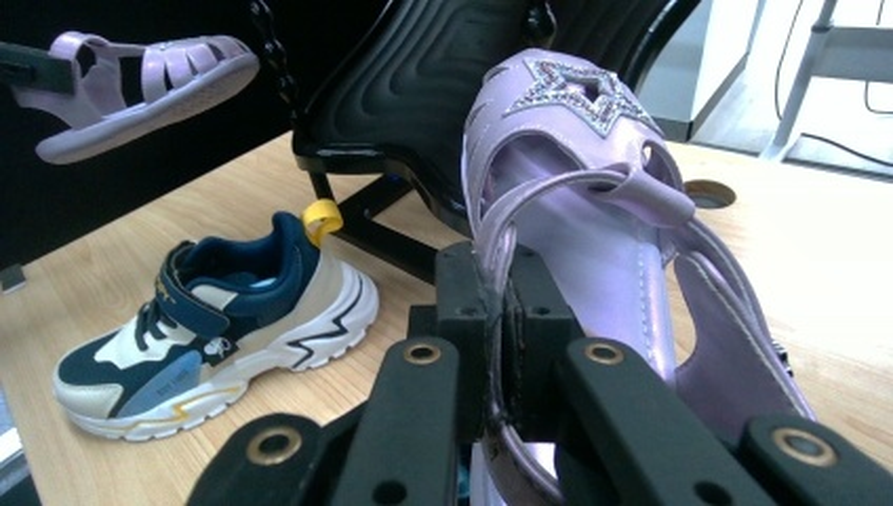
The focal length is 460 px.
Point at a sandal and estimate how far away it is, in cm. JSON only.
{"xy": [199, 68], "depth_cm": 33.7}
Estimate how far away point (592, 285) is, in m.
0.126
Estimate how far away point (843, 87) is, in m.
1.787
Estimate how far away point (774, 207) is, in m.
0.397
